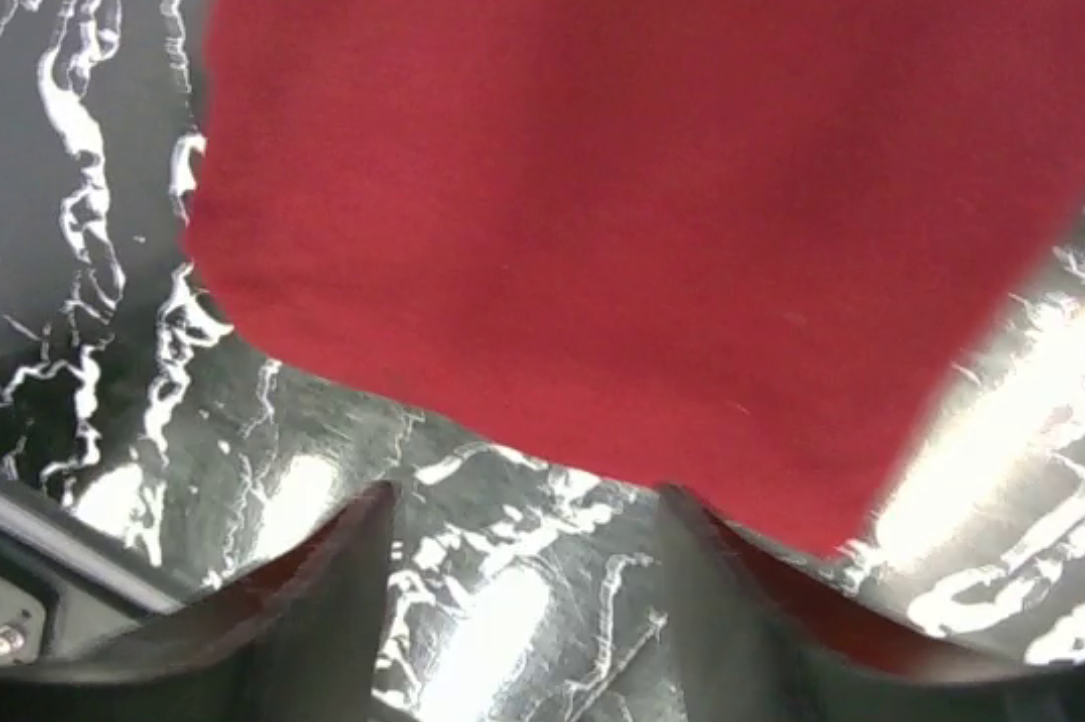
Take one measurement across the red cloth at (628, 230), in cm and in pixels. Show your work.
Physical size ≈ 24.3 cm
Edges: (188, 230), (1063, 230)
Size in the image = 1063 - 188 = 875 px
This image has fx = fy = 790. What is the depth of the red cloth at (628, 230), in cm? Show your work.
Depth = focal length * physical size / size in the image = 790 * 24.3 / 875 = 21.9 cm
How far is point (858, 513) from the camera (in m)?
0.231
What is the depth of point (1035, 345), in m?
0.224
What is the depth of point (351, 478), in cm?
30.6
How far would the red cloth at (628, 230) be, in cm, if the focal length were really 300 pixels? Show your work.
Depth = focal length * physical size / size in the image = 300 * 24.3 / 875 = 8.3 cm
